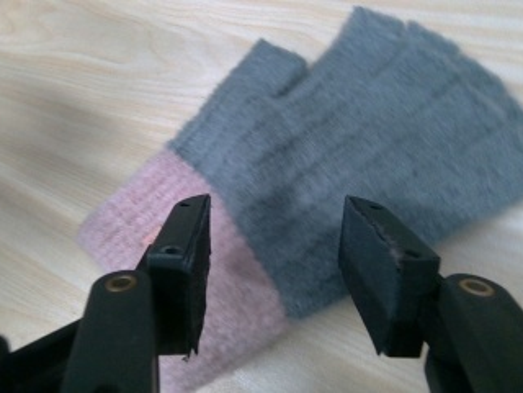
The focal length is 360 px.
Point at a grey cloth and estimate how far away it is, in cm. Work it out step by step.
Position in the image: (394, 126)
Edges: (229, 209), (484, 70)
Size in pixels = sqrt((484 - 229)**2 + (209 - 70)**2) = 290 px
Real size ~ 11.0 cm
Distance from the camera = focal length * real size / size in pixels = 360 * 11.0 / 290 = 13.7 cm
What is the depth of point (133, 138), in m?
0.19
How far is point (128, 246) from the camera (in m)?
0.15
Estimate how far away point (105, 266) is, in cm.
15.5
